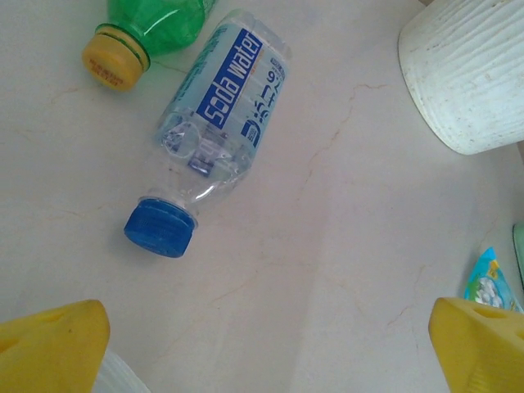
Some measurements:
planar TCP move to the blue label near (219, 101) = 1.0 inches left and 1.7 inches up
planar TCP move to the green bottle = 2.7 inches left and 3.1 inches up
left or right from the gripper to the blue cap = left
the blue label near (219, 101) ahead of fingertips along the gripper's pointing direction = 4.2 inches
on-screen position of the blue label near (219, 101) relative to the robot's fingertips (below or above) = above
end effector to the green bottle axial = 5.1 inches
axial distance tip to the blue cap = 2.4 inches
